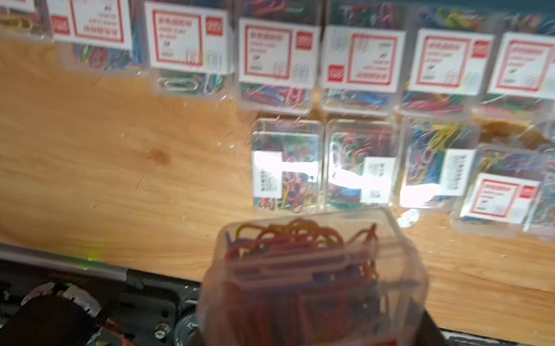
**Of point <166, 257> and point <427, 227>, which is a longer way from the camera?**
point <166, 257>

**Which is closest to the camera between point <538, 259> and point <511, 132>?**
point <511, 132>

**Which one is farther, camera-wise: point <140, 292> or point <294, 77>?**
point <140, 292>

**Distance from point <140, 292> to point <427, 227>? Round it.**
around 27 cm

